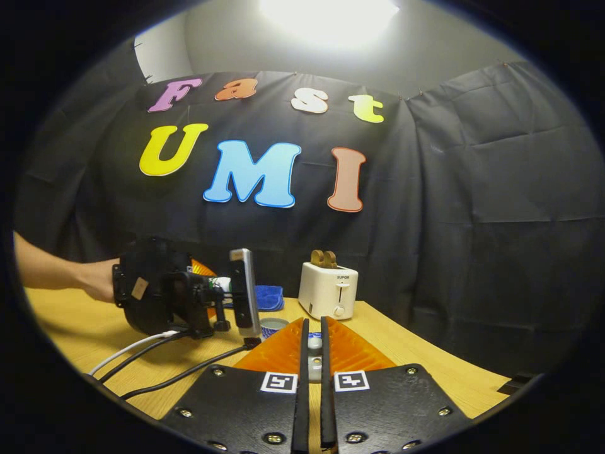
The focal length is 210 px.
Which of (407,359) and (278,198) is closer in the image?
(407,359)

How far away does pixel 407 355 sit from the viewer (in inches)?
11.09

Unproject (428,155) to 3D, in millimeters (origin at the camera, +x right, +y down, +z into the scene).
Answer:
(548, -362, 699)

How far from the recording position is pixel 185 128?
720 millimetres

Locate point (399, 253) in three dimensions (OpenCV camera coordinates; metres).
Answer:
(0.379, 0.117, 0.710)

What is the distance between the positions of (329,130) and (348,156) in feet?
0.57

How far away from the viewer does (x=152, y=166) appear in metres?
0.66

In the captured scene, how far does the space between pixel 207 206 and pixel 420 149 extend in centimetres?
96.7

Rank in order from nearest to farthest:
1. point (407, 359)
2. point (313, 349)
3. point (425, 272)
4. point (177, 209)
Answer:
point (313, 349), point (407, 359), point (425, 272), point (177, 209)

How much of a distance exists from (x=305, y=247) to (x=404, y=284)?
414 mm

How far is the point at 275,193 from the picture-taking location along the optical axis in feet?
2.46

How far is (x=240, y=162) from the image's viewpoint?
0.75 meters

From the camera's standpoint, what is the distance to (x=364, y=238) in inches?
30.63

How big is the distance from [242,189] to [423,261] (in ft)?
2.43

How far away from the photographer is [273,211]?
743mm

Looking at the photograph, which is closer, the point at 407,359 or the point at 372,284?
the point at 407,359

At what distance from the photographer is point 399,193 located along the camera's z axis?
77.0 centimetres

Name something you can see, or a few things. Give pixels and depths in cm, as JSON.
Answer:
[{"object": "lid", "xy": [314, 343], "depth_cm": 9.6}]
